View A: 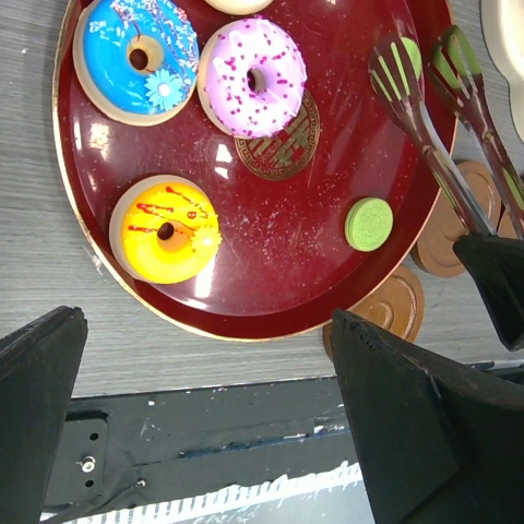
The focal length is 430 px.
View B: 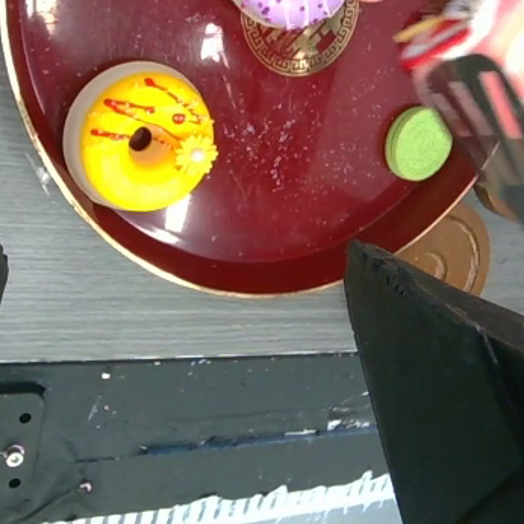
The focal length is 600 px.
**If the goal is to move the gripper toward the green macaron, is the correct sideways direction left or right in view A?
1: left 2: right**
2

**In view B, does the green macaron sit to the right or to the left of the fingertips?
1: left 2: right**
2

